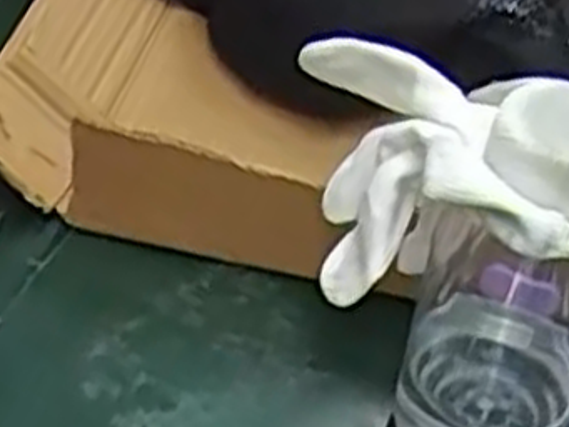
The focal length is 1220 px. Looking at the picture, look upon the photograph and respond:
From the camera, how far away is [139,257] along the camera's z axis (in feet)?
1.635

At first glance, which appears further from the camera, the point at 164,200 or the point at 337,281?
the point at 164,200

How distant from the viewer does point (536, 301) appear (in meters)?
0.428

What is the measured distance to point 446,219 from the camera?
397 millimetres

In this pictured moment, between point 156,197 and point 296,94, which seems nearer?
point 156,197

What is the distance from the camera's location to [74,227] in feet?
1.649

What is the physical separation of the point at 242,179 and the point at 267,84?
0.432ft

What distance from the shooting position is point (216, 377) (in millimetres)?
457

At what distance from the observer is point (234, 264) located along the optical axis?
1.616 feet

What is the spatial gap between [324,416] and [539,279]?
0.310 ft

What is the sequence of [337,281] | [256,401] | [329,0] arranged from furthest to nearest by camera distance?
[329,0]
[256,401]
[337,281]

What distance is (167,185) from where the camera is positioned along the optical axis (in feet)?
1.555

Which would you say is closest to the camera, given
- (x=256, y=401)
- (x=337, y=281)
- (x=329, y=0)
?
(x=337, y=281)

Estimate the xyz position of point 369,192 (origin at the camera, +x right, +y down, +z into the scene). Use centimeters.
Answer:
(2.7, -0.7, 38.5)

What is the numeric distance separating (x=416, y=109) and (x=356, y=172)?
33 mm

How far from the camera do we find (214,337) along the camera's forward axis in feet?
1.557

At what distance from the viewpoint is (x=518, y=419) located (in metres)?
0.436

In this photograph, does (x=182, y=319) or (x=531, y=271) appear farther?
(x=182, y=319)

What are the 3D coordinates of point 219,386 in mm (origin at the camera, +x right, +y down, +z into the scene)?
(-24, 64, 455)

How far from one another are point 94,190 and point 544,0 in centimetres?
21.3

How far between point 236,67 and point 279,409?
206mm

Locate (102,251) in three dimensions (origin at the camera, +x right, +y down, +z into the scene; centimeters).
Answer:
(-7.3, 1.5, 49.7)

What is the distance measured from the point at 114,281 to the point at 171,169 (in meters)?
0.053
